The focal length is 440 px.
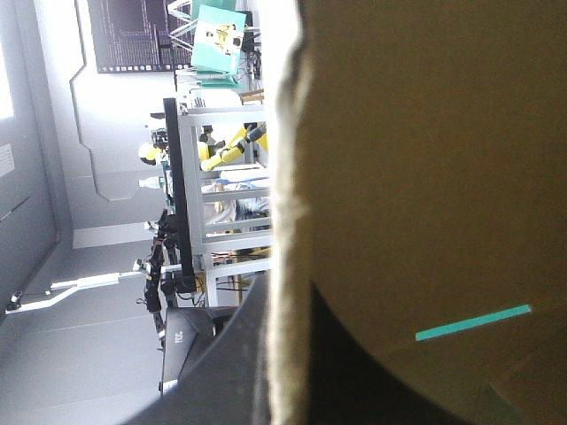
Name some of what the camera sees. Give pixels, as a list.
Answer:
- board [424, 177]

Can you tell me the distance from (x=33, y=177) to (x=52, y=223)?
578 mm

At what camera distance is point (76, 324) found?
3403 millimetres

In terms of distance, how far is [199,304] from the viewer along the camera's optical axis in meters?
1.981

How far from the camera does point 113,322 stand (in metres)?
3.418

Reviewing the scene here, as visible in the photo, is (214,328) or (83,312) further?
(83,312)

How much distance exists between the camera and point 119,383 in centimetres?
286.6

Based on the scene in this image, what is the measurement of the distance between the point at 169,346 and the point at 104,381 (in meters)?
1.832

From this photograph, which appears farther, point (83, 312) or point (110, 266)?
point (110, 266)

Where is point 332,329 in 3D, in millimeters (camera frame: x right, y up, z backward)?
(10, -27, -86)

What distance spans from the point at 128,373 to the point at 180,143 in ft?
6.486

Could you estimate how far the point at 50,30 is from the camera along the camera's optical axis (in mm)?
4387

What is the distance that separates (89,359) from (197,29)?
7.775 ft

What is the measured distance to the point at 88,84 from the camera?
4529mm

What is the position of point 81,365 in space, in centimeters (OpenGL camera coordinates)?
(-135.5, -119.2, -301.5)

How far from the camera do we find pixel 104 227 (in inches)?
189.79

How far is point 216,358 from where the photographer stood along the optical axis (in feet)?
0.253
